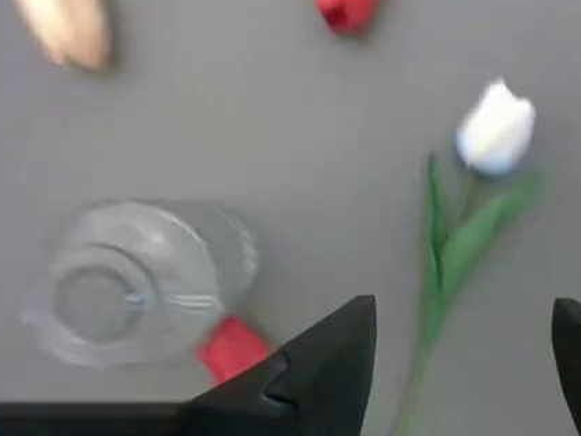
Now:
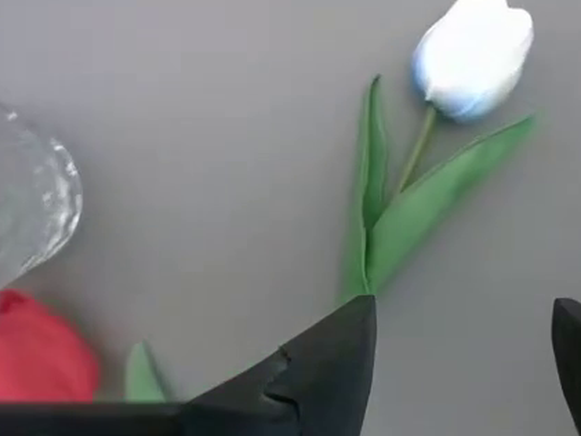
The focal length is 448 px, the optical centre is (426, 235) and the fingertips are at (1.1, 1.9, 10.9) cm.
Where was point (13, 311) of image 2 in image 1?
[229, 327]
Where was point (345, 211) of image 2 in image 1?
[422, 247]
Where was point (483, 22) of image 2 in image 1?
[499, 110]
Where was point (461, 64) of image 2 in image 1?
[488, 139]
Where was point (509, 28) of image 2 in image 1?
[518, 112]
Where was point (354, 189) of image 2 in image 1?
[425, 231]
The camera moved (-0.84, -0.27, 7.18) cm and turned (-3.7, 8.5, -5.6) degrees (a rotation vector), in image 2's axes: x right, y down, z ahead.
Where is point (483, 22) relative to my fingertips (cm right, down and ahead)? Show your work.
Match in image 1: (499, 110)
Lens distortion: small
With the camera's turn undone = (499, 110) rotated by (3.7, -8.5, 5.6) degrees = (446, 85)
Shift in y = 85 - 22 = 63 px
Pixels from centre = 85 - 235 = -150 px
Depth = (focal length * move down - pixels from centre * move ahead) / shift = (448 * (-0.27) - (-150) * 7.18) / 63 = (-120.96 - (-1077)) / 63 = 956.04 / 63 = 15.2 cm
Right of the camera = (x - centre x) * depth / focal length = (483 - 426) * 15.2 / 448 = 1.9 cm
Down from the camera = (y - centre y) * depth / focal length = (22 - 235) * 15.2 / 448 = -7.2 cm
From the fingertips = (right, down, depth) - fingertips = (1.9, -7.2, 15.2) - (1.1, 1.9, 10.9) = (0.8, -9.1, 4.3) cm
Between the fingers? no
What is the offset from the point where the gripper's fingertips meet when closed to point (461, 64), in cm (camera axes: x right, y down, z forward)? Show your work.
Match in image 1: (488, 139)
Lens distortion: small
With the camera's turn undone = (488, 139) rotated by (3.7, -8.5, 5.6) degrees = (432, 113)
Shift in y = 113 - 64 = 49 px
Pixels from centre = 113 - 235 = -122 px
Depth = (focal length * move down - pixels from centre * move ahead) / shift = (448 * (-0.27) - (-122) * 7.18) / 49 = (-120.96 - (-875.96)) / 49 = 755 / 49 = 15.4 cm
Right of the camera = (x - centre x) * depth / focal length = (461 - 426) * 15.4 / 448 = 1.2 cm
Down from the camera = (y - centre y) * depth / focal length = (64 - 235) * 15.4 / 448 = -5.9 cm
From the fingertips = (right, down, depth) - fingertips = (1.2, -5.9, 15.4) - (1.1, 1.9, 10.9) = (0.1, -7.8, 4.5) cm
Between the fingers? no
